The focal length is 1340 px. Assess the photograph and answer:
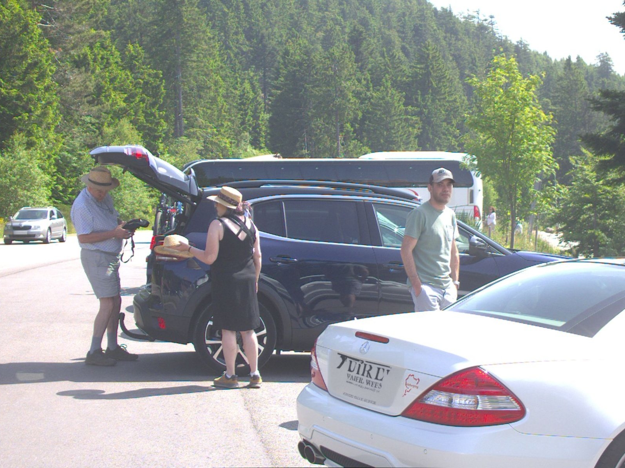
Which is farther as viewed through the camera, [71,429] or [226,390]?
[226,390]

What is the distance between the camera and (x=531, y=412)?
5.41 metres

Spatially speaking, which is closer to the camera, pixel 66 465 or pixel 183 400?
pixel 66 465

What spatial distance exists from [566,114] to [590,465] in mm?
22412

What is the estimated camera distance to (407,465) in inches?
220

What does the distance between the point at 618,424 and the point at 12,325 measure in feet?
36.3

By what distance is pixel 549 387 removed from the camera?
5.45 meters

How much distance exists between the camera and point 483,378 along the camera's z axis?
5388 millimetres

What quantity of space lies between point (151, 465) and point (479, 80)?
2025 centimetres

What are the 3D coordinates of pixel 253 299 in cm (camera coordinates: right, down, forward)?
(-47, 51, 1055)

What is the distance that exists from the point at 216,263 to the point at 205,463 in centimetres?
291

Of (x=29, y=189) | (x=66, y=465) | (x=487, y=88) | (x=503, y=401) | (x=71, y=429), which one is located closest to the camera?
(x=503, y=401)

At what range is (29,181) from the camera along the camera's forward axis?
236 feet

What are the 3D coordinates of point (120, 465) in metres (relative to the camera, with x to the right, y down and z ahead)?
(-1.10, 1.33, 7.71)

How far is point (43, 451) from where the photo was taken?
815 cm

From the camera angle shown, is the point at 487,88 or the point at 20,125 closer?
the point at 487,88

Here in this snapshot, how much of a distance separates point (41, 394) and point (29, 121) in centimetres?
7039

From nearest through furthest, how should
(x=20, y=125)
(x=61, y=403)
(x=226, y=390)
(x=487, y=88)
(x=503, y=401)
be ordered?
1. (x=503, y=401)
2. (x=61, y=403)
3. (x=226, y=390)
4. (x=487, y=88)
5. (x=20, y=125)

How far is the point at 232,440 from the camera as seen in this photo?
8467mm

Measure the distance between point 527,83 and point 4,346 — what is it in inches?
608

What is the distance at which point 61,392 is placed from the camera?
10.5 m

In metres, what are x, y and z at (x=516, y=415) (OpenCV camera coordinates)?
(0.82, 0.72, 5.38)

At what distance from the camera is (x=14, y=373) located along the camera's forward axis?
11.5 m
